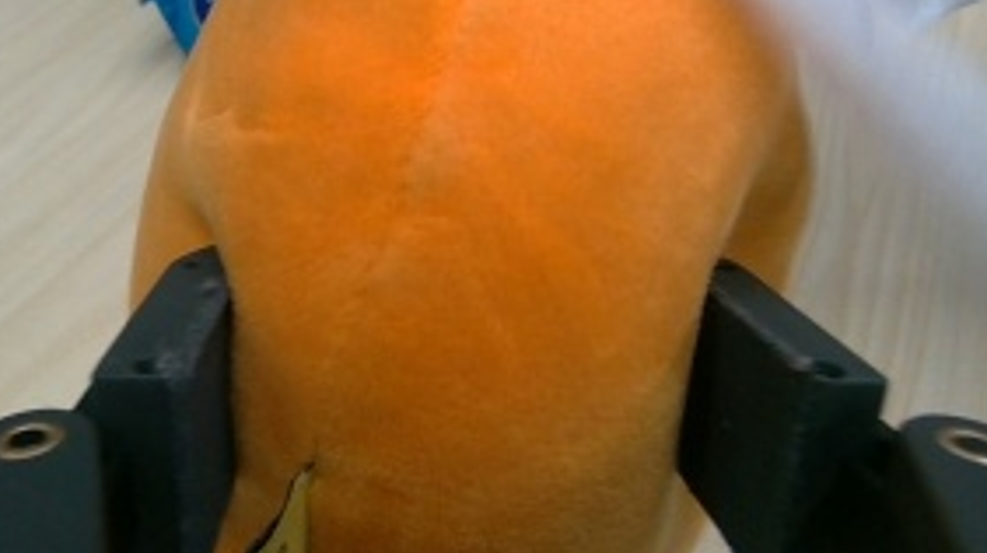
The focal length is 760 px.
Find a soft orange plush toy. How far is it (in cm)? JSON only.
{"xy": [481, 141], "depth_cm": 7.2}
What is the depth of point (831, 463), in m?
0.07
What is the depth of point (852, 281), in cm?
21.0
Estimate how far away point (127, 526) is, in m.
0.07
